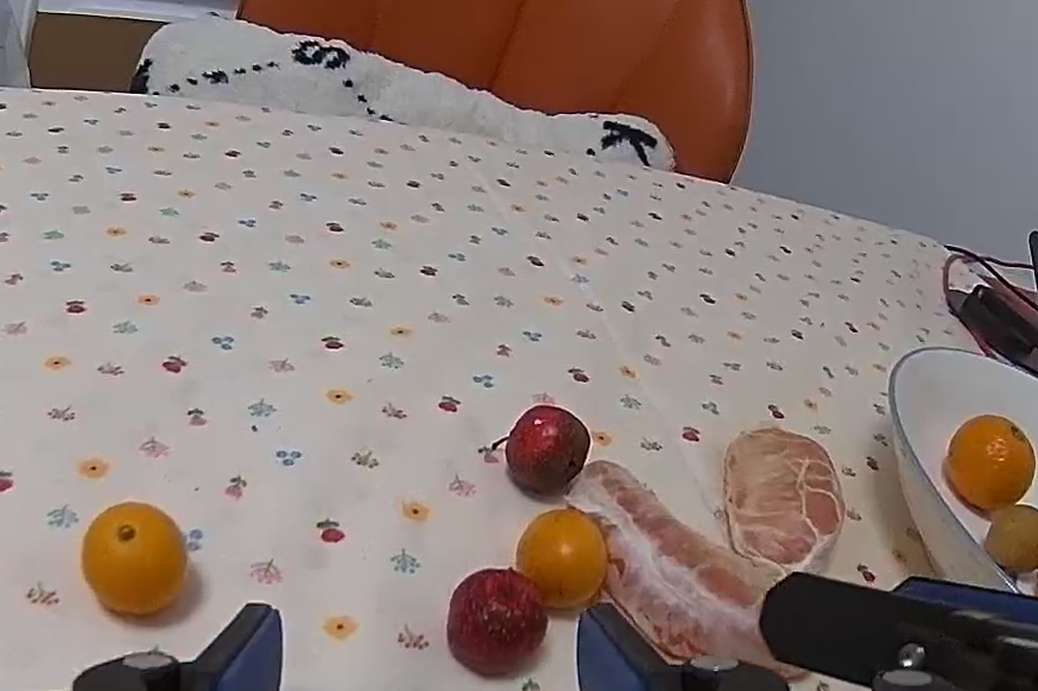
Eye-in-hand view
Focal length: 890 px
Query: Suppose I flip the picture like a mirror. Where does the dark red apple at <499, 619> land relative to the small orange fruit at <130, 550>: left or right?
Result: Left
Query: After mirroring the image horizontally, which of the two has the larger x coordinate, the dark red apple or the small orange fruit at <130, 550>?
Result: The small orange fruit
